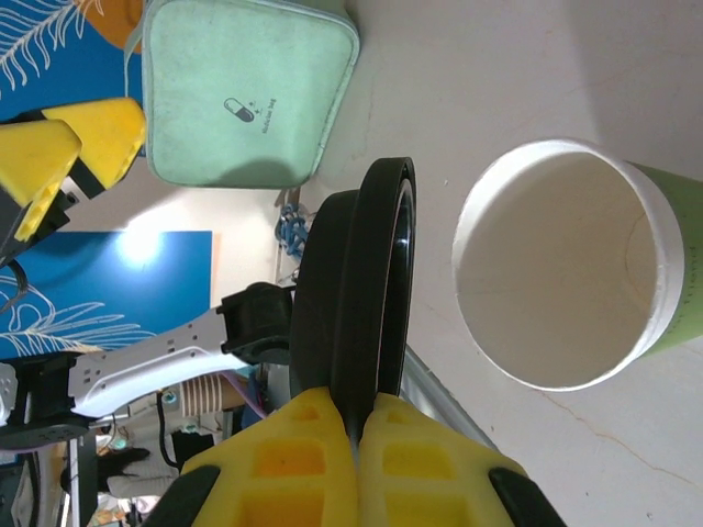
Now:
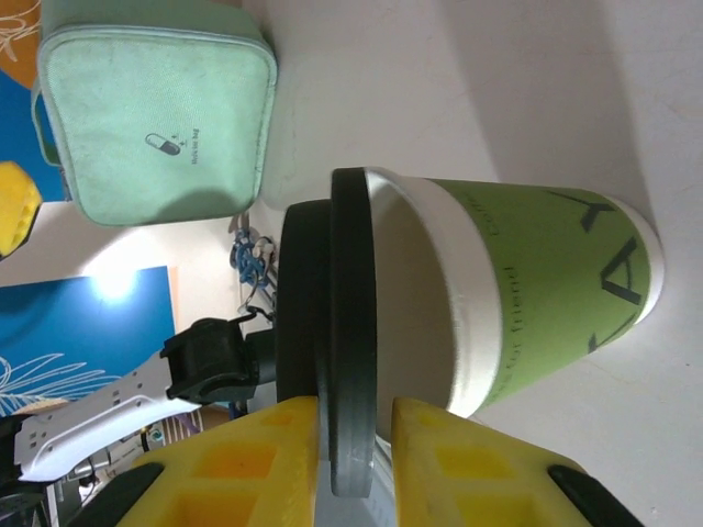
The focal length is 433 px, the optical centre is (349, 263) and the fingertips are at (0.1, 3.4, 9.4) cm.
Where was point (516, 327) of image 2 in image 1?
[687, 300]
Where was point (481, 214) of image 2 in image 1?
[672, 197]
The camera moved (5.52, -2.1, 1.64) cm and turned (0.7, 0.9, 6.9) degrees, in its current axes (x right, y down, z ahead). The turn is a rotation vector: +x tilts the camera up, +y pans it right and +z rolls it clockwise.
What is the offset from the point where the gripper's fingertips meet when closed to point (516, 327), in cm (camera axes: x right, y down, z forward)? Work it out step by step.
In image 1: (687, 300)
Lens distortion: small
Corrected for the turn = (687, 300) rotated by (-0.7, -0.9, -6.9) degrees = (679, 265)
Disparity in x = 679 - 516 = 163 px
Pixels from centre = 679 - 349 = 330 px
Depth = (focal length × move right - pixels from centre × move ahead) / disparity = (433 × 5.52 - 330 × 1.64) / 163 = (2390.16 - 541.2) / 163 = 1848.96 / 163 = 11.3 cm
Right of the camera = (x - centre x) × depth / focal length = (516 - 349) × 11.3 / 433 = 4.4 cm
Down from the camera = (y - centre y) × depth / focal length = (327 - 263) × 11.3 / 433 = 1.7 cm
Offset = (right, down, depth) - fingertips = (4.4, 1.7, 11.3) - (0.1, 3.4, 9.4) = (4.3, -1.7, 1.9) cm
If I closed now, would that point be between the fingertips? no
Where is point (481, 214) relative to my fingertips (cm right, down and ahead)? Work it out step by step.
In image 1: (672, 197)
Lens distortion: small
Corrected for the turn = (672, 197) rotated by (-0.7, -0.9, -6.9) degrees = (651, 166)
Disparity in x = 651 - 481 = 170 px
Pixels from centre = 651 - 349 = 302 px
Depth = (focal length × move right - pixels from centre × move ahead) / disparity = (433 × 5.52 - 302 × 1.64) / 170 = (2390.16 - 495.28) / 170 = 1894.88 / 170 = 11.1 cm
Right of the camera = (x - centre x) × depth / focal length = (481 - 349) × 11.1 / 433 = 3.4 cm
Down from the camera = (y - centre y) × depth / focal length = (214 - 263) × 11.1 / 433 = -1.3 cm
Offset = (right, down, depth) - fingertips = (3.4, -1.3, 11.1) - (0.1, 3.4, 9.4) = (3.3, -4.7, 1.7) cm
If I closed now, would that point be between the fingertips? no
